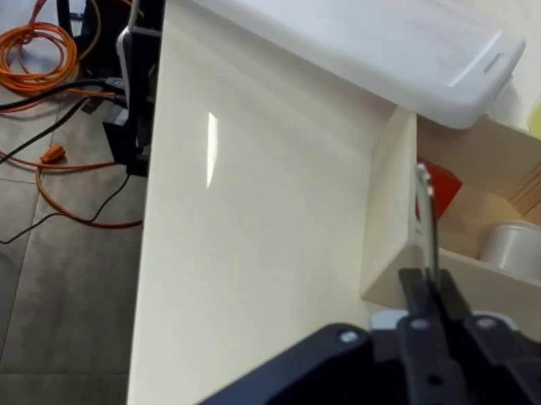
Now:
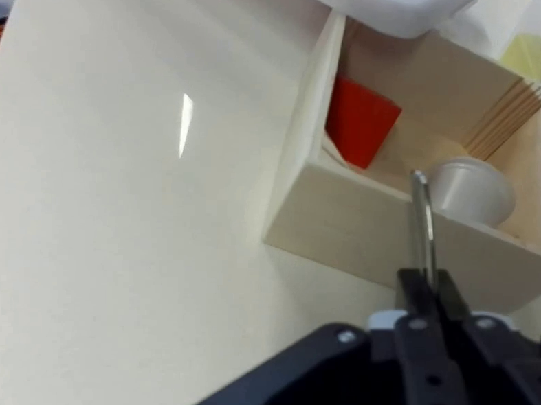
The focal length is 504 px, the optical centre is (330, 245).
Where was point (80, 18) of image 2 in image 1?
[202, 125]
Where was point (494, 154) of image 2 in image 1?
[535, 208]
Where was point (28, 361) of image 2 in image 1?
hidden
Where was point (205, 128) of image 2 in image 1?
[306, 207]
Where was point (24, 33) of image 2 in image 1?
[167, 143]
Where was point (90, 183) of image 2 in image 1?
[232, 261]
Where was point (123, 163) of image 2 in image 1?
[252, 243]
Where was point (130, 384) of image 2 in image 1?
out of view
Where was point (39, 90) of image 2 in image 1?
[185, 190]
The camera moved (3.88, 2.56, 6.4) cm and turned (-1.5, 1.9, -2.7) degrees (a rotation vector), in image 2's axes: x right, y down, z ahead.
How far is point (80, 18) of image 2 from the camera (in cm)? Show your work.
Match in image 1: (202, 125)
Lens distortion: small
With the camera's turn undone = (202, 125) rotated by (1.5, -1.9, 2.7) degrees = (189, 103)
Shift in x = 189 - 80 = 109 px
Pixels from centre = 189 - 330 = -141 px
Depth = (focal length * move right - pixels from centre * move ahead) / shift = (504 * 3.88 - (-141) * 6.4) / 109 = (1955.52 - (-902.4)) / 109 = 2857.92 / 109 = 26.2 cm
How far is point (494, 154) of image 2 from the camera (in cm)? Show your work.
Match in image 1: (535, 208)
Lens distortion: small
With the camera's turn undone = (535, 208) rotated by (1.5, -1.9, 2.7) degrees = (518, 204)
Shift in y = 204 - 154 = 50 px
Pixels from centre = 204 - 245 = -41 px
Depth = (focal length * move down - pixels from centre * move ahead) / shift = (504 * 2.56 - (-41) * 6.4) / 50 = (1290.24 - (-262.4)) / 50 = 1552.64 / 50 = 31.1 cm
